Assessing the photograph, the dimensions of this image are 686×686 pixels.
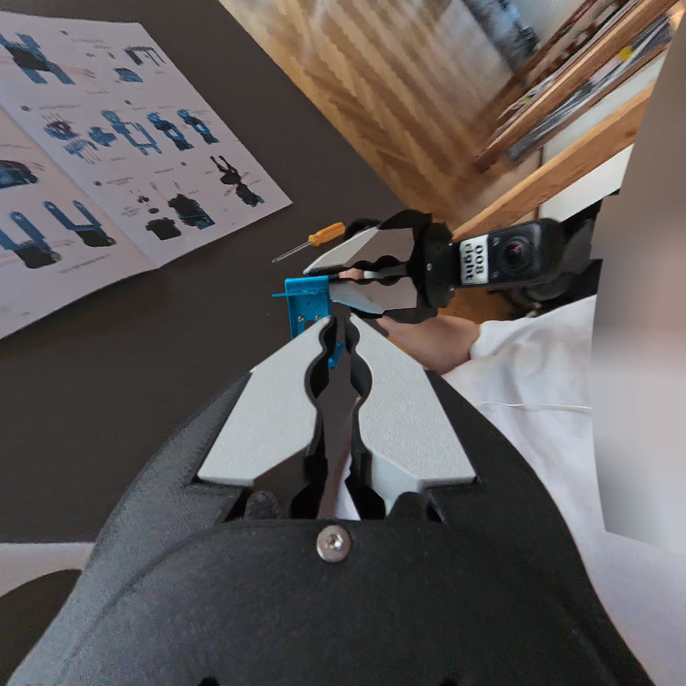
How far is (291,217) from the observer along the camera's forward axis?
0.398 m

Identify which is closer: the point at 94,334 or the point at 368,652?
the point at 368,652

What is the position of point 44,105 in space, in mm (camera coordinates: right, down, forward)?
(-285, -226, 274)

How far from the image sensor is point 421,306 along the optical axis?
0.246m

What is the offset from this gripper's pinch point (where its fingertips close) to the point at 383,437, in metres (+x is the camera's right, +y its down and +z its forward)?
(0.011, 0.038, -0.079)

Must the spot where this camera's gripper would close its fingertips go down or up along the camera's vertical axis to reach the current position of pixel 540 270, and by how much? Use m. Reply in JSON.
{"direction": "up", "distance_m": 0.036}

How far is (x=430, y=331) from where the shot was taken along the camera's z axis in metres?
0.374

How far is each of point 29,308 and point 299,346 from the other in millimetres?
250

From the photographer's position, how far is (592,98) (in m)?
4.011

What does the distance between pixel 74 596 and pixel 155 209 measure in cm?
34.5

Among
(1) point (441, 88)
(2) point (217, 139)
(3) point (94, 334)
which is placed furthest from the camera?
(1) point (441, 88)

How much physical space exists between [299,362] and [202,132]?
416 millimetres

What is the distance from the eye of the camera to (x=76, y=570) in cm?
19.1

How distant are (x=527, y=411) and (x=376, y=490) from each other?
0.796ft

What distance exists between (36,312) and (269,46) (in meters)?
3.071

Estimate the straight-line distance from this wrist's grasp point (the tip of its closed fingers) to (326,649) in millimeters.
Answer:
126

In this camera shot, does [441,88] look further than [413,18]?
No

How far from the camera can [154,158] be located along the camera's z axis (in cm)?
31.8

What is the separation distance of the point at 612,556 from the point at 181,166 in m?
0.515

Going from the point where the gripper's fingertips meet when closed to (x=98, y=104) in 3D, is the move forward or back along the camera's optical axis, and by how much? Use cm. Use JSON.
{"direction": "forward", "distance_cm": 15.2}

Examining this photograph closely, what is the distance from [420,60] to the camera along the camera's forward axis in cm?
395.4

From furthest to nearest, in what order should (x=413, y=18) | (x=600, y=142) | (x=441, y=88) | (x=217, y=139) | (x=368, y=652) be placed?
(x=413, y=18) > (x=441, y=88) > (x=600, y=142) > (x=217, y=139) > (x=368, y=652)

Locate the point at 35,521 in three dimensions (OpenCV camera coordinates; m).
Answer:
(-0.203, 0.118, 0.190)

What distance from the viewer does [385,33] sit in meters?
3.591

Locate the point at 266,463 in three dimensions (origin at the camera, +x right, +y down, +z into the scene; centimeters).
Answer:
(-1.8, 2.8, 6.7)

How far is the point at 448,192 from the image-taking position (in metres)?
3.148
